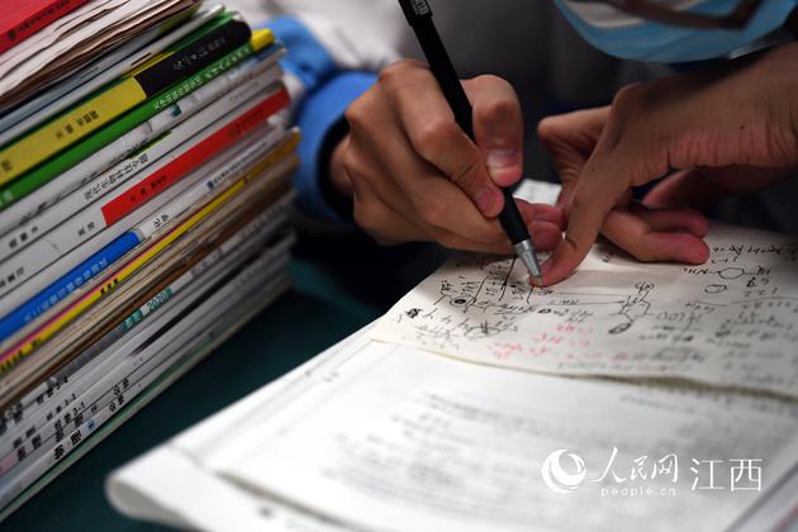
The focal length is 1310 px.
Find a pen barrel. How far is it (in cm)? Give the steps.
Position in the image: (445, 74)
Edge pixels: (421, 20), (473, 139)
Apparent size = sqrt((473 - 421)^2 + (139 - 20)^2) = 130 px
True size: about 5.2 cm
Distance = focal length * true size / apparent size = 1310 * 5.2 / 130 = 52.4 cm
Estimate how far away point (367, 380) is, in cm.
47.2
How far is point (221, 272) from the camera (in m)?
0.580
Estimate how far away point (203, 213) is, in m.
0.559
